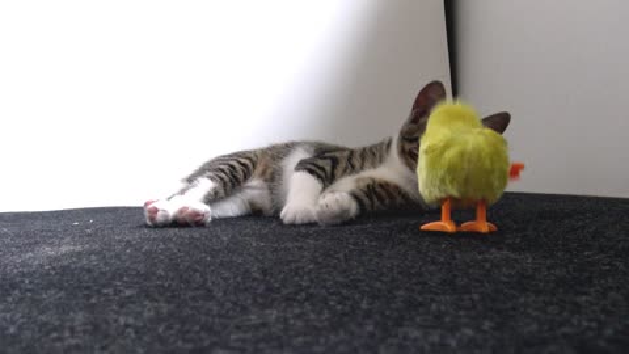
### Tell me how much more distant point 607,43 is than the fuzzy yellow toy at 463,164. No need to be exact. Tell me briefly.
Looks like 24 cm.

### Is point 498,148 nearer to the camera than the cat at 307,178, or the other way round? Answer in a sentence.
That would be point 498,148.

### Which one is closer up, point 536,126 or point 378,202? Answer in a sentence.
Point 378,202 is in front.

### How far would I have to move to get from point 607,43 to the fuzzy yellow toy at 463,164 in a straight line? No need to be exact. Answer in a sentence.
That's roughly 33 cm.

